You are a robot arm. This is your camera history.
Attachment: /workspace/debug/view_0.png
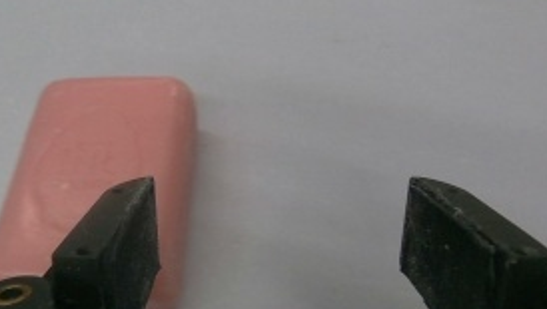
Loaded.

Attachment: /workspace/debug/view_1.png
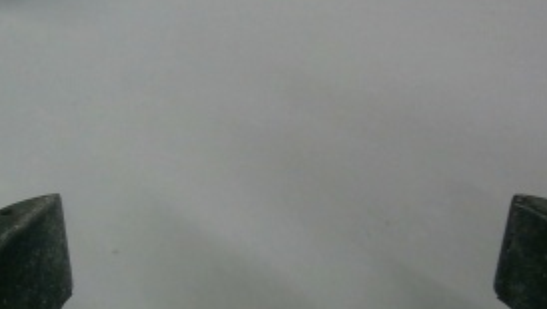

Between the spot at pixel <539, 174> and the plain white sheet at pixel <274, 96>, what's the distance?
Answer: Roughly 84 millimetres.
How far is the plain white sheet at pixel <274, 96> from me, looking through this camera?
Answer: Maybe 152 millimetres.
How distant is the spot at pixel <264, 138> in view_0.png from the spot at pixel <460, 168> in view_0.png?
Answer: Just about 69 millimetres.
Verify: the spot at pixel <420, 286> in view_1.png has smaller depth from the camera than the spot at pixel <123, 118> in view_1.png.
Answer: Yes
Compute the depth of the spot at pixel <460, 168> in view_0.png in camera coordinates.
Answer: Maybe 154 millimetres.
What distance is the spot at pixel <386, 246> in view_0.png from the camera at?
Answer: Roughly 138 millimetres.
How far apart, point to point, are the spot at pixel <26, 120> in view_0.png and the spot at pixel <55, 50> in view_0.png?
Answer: Estimated: 38 millimetres.
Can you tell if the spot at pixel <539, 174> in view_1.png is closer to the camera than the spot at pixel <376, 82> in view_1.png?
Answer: Yes
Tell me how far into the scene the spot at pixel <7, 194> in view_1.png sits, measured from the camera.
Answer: Approximately 134 millimetres.
